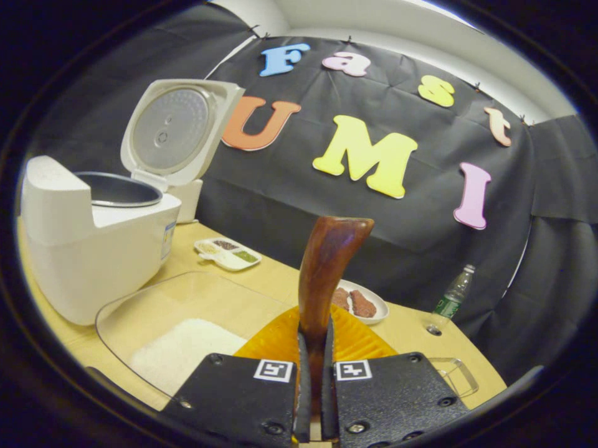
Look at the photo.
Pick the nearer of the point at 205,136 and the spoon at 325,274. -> spoon at 325,274
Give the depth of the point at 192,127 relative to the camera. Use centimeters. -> 28.5
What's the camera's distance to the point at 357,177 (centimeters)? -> 71.1
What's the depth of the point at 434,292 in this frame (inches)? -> 25.3
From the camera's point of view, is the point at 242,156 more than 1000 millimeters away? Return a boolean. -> False
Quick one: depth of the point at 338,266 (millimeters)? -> 83
